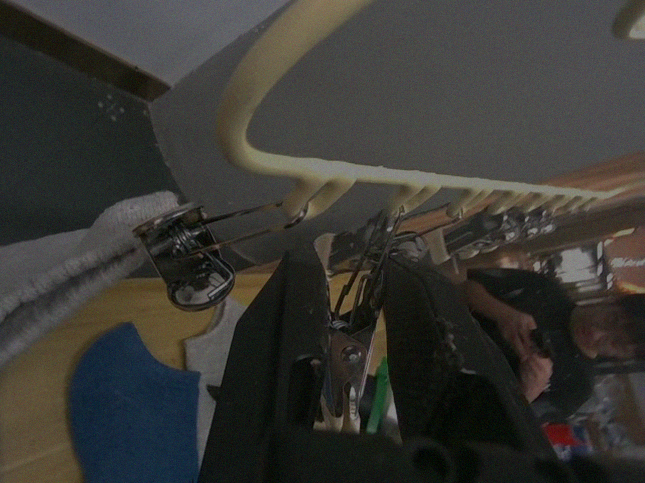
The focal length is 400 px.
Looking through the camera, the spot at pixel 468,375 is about 0.062 meters away.
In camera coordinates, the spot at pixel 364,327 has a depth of 0.110 meters.
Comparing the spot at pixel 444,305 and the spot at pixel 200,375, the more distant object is the spot at pixel 200,375.
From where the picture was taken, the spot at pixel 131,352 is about 0.296 meters away.
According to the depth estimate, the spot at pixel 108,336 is 0.291 meters from the camera.
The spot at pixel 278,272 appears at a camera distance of 0.081 meters.
